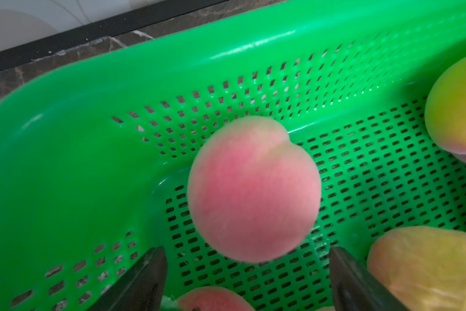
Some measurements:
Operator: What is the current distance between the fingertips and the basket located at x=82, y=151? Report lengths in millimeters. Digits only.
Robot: 87
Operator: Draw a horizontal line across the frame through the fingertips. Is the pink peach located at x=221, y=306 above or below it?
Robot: below
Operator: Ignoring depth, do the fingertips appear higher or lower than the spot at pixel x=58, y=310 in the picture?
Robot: higher
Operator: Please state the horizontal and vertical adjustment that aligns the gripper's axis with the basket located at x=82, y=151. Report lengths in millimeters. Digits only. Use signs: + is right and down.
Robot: (-73, -46)
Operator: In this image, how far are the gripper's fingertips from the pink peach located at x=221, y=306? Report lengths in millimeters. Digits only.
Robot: 40
